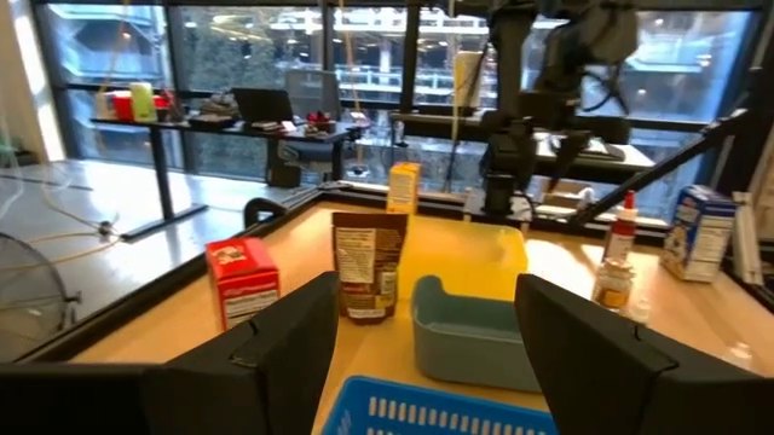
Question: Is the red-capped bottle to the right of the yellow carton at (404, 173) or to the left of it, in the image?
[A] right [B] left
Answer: A

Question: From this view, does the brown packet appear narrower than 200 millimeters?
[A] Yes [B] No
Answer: A

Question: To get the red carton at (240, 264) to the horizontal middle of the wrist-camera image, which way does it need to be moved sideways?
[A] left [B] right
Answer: B

